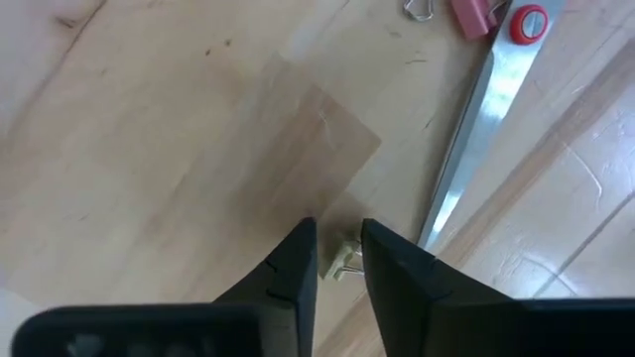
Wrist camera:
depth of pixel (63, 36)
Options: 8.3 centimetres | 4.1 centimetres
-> 8.3 centimetres
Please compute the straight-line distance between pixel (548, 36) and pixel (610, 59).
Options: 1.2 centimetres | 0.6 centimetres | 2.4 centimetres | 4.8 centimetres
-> 2.4 centimetres
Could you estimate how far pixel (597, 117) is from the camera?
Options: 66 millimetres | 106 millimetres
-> 106 millimetres
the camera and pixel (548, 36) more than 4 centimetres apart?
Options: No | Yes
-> Yes
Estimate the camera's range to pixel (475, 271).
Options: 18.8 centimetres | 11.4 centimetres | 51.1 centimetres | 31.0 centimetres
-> 11.4 centimetres
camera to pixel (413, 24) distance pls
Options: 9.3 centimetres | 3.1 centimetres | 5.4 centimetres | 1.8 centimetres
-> 9.3 centimetres
